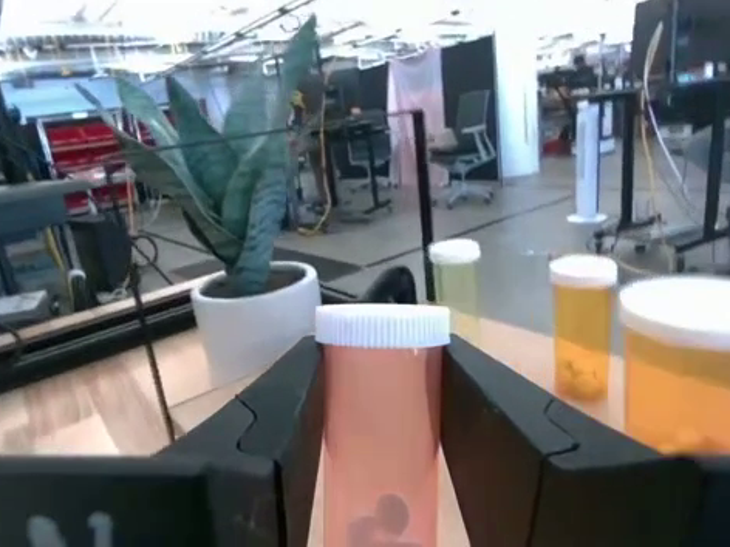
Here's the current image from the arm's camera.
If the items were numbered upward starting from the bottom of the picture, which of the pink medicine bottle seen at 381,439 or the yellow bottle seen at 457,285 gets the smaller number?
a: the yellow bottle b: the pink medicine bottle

b

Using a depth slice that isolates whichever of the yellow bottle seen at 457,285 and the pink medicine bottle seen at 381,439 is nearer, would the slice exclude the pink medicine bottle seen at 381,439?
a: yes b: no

b

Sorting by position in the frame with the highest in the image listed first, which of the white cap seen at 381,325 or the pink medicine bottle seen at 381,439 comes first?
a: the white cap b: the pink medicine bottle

a

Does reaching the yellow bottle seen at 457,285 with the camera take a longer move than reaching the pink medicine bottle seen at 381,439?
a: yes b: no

a

